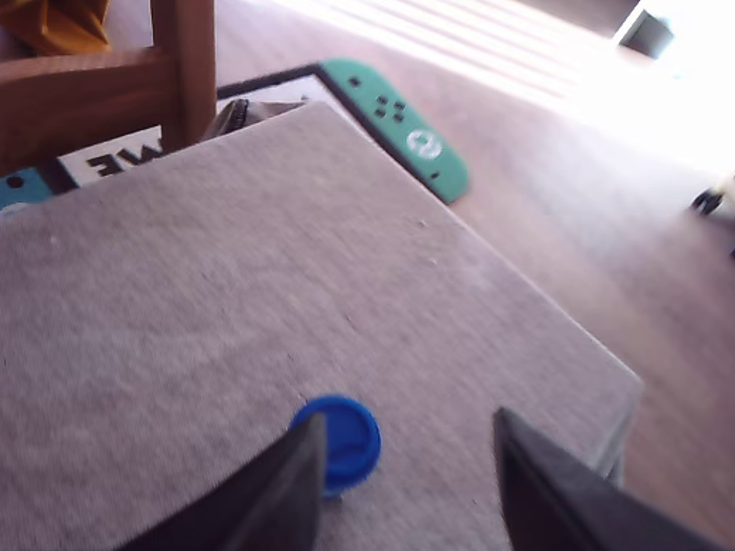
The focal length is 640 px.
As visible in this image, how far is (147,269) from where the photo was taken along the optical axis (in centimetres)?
32.0

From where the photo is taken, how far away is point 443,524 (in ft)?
0.95

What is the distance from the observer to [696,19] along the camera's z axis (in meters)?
2.25

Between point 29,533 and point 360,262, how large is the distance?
0.672 ft

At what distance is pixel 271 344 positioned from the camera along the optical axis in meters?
0.32

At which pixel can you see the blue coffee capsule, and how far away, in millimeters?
(337, 439), 254 millimeters

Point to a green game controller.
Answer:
(397, 126)

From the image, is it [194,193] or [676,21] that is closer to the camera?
[194,193]

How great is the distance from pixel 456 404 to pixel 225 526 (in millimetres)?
256

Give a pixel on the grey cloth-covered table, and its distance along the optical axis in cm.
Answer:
[180,326], 30.8 cm

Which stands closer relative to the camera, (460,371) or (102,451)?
(102,451)

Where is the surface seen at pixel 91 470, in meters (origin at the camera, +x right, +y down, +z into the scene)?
(-0.109, 0.078, 0.257)

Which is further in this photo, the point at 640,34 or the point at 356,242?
the point at 640,34

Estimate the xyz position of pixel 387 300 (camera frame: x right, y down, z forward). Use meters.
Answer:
(0.011, 0.014, 0.359)

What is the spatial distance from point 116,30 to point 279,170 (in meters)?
1.19

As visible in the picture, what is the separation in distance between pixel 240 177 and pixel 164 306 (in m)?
0.10

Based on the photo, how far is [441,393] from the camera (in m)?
0.33

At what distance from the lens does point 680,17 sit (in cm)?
230.0

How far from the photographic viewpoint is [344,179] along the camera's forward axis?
0.41 m

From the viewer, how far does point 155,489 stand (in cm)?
26.1
